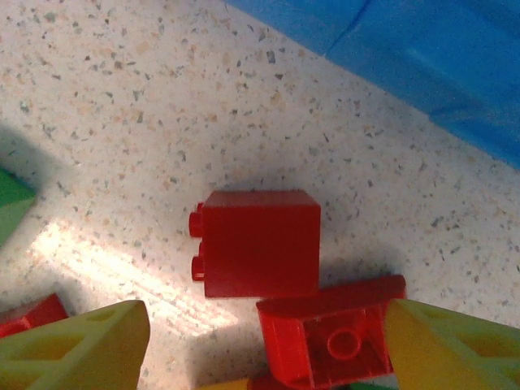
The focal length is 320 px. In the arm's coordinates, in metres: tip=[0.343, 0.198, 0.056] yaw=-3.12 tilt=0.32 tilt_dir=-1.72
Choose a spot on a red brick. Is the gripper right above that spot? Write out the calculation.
Red brick: pixel (256, 244)
Spot straight below the gripper: (263, 295)
Error right in the image ~ -0.003 m
Error up in the image ~ 0.018 m
Image right, in the arm's axes = (cos(yaw), sin(yaw)) = (cos(-3.12), sin(-3.12)) = (-1.000, -0.022)
Image up, in the arm's axes = (-sin(yaw), cos(yaw)) = (0.022, -1.000)
Move = error right * image right + error up * image up = -0.003 * (-1.000, -0.022) + 0.018 * (0.022, -1.000) = (0.003, -0.018) m
Target = tip + move = (0.343, 0.198) + (0.003, -0.018) = (0.346, 0.180) m
Distance to move = sqrt(0.003**2 + (-0.018)**2) = 0.018 m
Lined up (within 0.02 m)? 0.018 < 0.02, so yes
